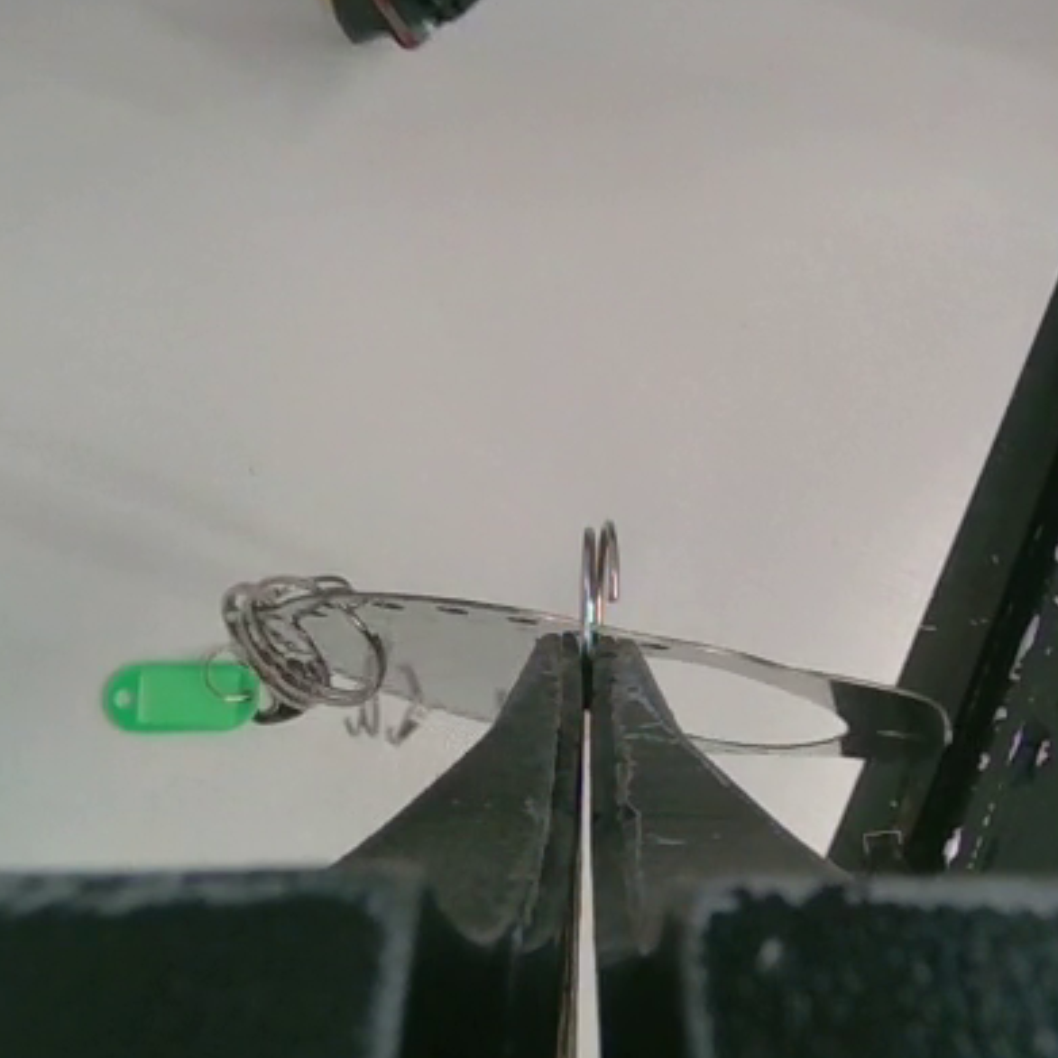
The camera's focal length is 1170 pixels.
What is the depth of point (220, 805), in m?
0.370
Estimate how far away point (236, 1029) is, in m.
0.031
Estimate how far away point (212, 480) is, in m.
0.394
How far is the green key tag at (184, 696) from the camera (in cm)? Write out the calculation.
True size ~ 5.0 cm
Endpoints: (103, 700), (260, 693)
Apparent size = sqrt((260 - 103)**2 + (700 - 693)**2) = 157 px
Distance from the camera = focal length * true size / apparent size = 1170 * 5.0 / 157 = 37.3 cm
